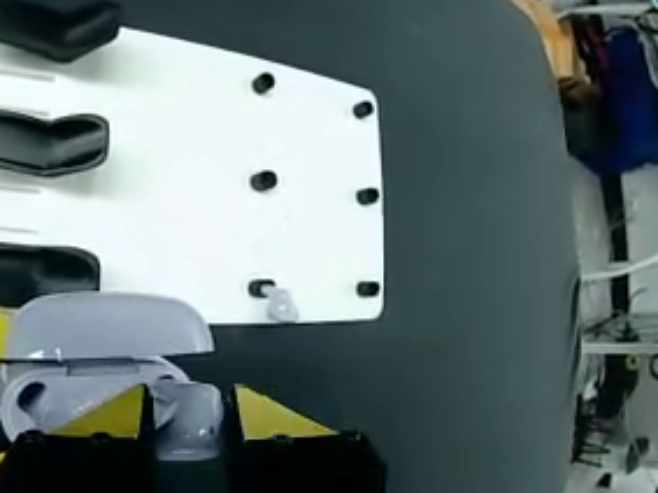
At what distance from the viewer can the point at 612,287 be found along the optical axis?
9.062ft

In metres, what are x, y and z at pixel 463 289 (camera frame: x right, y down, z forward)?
(0.117, 0.037, 0.409)

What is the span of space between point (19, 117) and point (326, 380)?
0.779 ft

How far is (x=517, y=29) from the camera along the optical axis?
548mm

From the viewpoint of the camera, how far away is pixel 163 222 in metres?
0.240

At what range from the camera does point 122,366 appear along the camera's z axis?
105mm

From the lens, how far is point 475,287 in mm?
421

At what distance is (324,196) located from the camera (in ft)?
1.010

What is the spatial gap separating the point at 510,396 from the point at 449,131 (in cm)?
26.4

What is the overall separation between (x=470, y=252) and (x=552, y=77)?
0.343 m

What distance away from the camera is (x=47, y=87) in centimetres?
20.3

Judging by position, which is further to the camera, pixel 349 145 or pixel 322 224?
pixel 349 145

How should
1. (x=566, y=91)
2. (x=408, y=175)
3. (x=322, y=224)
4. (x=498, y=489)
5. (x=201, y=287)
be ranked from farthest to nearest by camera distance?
(x=566, y=91) > (x=498, y=489) > (x=408, y=175) > (x=322, y=224) > (x=201, y=287)

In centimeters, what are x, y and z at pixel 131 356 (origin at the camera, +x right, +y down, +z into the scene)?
(-4.2, 2.5, 9.9)

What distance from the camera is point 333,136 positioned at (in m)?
0.318

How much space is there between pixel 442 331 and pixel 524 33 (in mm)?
408

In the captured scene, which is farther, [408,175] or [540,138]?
[540,138]

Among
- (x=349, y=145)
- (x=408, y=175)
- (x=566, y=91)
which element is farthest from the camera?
(x=566, y=91)

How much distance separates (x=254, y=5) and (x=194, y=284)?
18.9cm

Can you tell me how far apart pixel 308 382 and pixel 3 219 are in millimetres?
202

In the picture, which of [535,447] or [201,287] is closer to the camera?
[201,287]

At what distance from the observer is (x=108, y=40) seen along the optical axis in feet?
0.635

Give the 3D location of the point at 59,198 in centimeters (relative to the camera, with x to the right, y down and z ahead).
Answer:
(-12.7, -2.2, 20.6)
